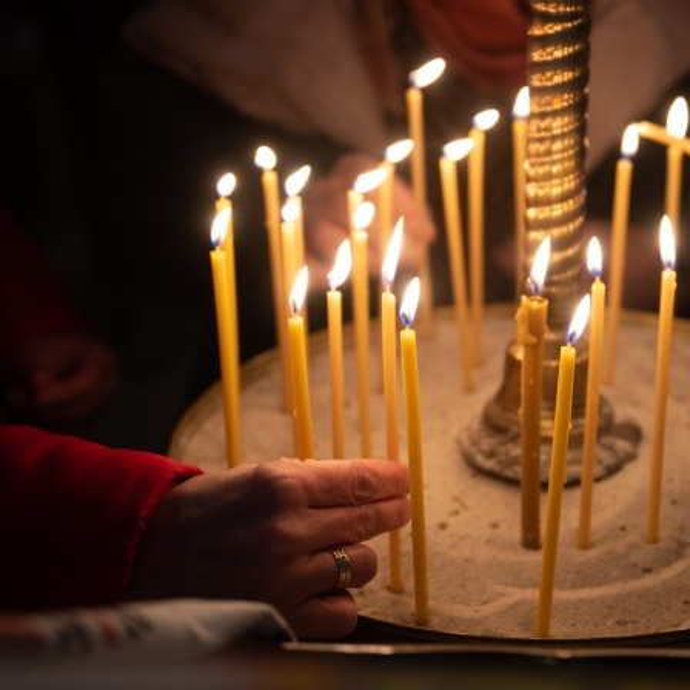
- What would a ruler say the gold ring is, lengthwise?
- 0.8 in
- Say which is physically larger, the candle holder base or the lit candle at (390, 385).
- the lit candle
